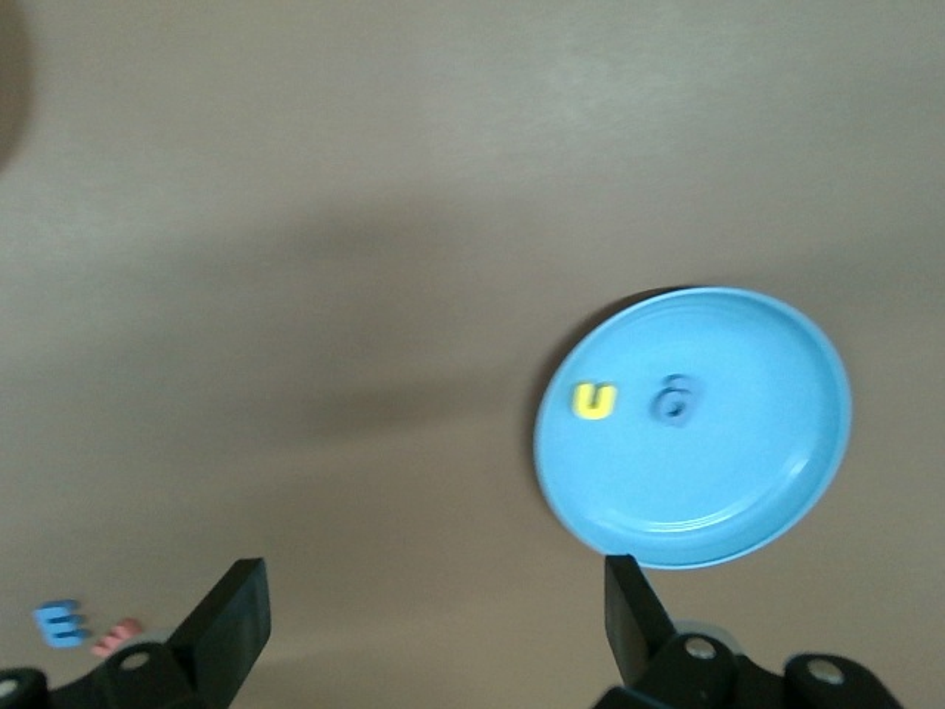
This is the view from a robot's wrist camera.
To put the small blue letter at column 677, row 401 at the image centre by sliding the object itself, should it move left or right? Answer in JSON.
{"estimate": "left"}
Would the small blue letter at column 677, row 401 survive a crop that discards the right half of the image? Answer in JSON.
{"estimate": "no"}
